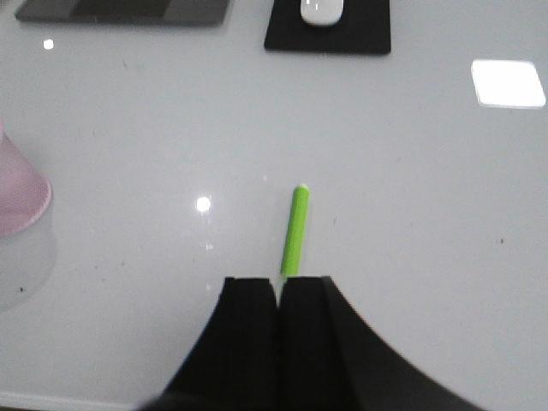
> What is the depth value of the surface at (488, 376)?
Approximately 323 mm.
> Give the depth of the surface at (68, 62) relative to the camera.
Approximately 540 mm.
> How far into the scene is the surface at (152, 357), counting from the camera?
Approximately 342 mm.
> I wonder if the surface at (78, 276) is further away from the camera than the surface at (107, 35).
No.
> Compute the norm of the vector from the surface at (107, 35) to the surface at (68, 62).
Approximately 66 mm.
